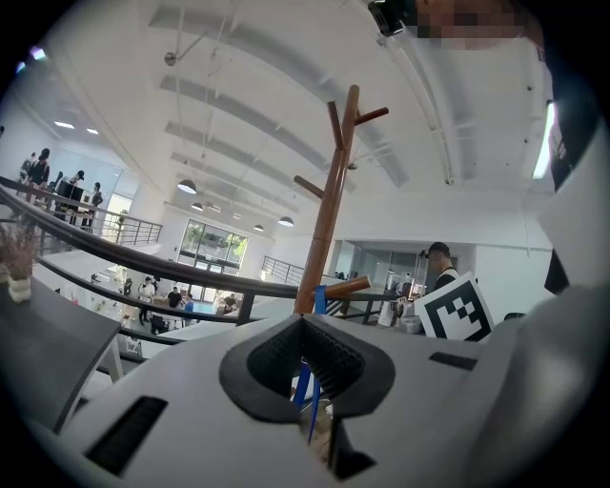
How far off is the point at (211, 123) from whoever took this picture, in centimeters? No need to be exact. 251 cm
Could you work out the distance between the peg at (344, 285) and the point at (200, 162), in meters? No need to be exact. 5.74 m
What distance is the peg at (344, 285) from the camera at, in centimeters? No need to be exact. 19 cm
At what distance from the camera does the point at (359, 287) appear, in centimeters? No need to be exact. 18 cm
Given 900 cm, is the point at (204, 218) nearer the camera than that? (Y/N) Y
